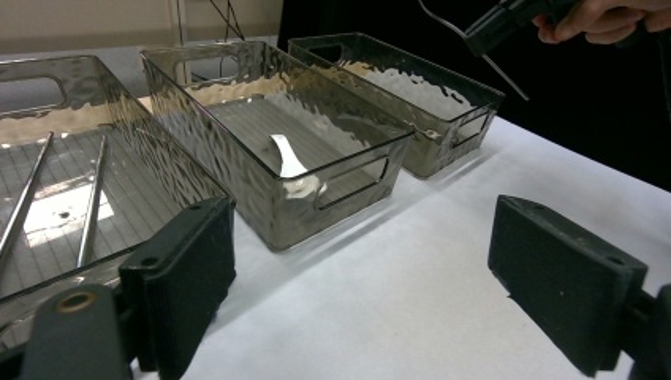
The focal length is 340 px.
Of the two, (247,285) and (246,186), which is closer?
(247,285)

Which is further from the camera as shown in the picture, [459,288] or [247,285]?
[459,288]

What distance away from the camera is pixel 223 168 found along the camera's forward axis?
29.1 centimetres

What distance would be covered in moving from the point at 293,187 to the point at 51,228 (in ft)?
0.616

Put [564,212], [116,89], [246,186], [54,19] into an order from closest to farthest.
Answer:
[246,186], [116,89], [564,212], [54,19]

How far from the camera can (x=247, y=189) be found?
269 millimetres

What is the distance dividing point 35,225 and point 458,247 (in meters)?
0.344

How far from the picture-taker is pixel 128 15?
1043 mm

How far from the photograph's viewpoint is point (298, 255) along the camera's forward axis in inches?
10.93

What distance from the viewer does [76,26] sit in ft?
3.136

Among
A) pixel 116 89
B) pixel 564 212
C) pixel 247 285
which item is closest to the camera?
pixel 247 285

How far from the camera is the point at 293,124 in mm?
438

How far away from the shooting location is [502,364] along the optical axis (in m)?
0.231

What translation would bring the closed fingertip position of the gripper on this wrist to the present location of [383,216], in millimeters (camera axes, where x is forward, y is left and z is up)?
(219, -37, -17)

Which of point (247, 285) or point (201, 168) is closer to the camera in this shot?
point (201, 168)

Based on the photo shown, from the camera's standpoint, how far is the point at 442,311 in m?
0.258

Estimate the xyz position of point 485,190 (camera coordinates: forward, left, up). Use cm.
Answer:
(39.5, -17.2, -0.1)

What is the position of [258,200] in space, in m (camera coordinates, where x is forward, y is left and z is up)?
(0.261, 0.058, -0.008)

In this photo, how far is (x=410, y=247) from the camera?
0.305m

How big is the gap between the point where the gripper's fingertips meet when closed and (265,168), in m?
0.138

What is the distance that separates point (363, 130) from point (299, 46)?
20.4 centimetres

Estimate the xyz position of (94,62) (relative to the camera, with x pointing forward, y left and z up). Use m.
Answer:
(0.328, 0.232, 0.123)

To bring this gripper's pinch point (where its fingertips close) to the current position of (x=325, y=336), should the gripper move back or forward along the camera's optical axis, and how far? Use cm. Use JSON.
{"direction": "forward", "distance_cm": 11.5}

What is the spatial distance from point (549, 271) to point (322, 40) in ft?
1.667

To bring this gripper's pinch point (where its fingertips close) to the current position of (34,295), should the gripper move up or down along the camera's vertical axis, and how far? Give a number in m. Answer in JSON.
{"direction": "down", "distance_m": 0.037}

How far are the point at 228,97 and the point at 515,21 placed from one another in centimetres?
34.1

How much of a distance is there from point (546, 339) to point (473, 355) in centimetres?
6.4
